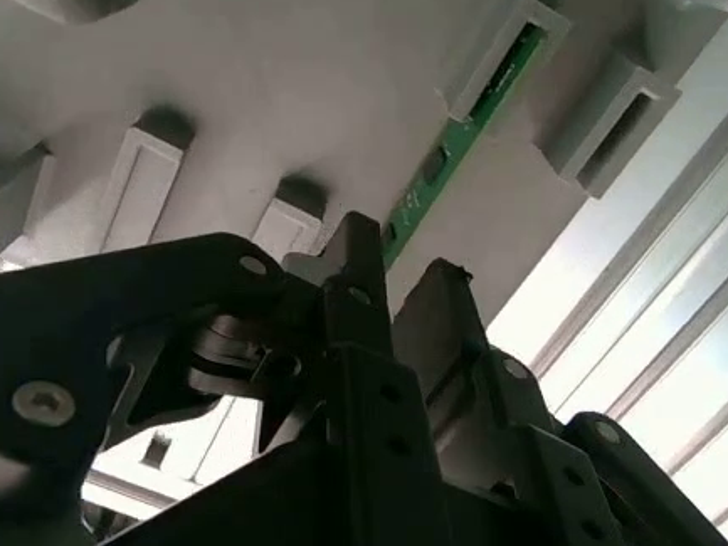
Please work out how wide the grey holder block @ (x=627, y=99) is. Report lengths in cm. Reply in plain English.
Close to 2.2 centimetres.
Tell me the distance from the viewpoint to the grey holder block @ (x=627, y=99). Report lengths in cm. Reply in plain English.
That's 17.6 centimetres.
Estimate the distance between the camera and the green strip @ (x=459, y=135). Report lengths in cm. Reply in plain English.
It's about 19.2 centimetres away.
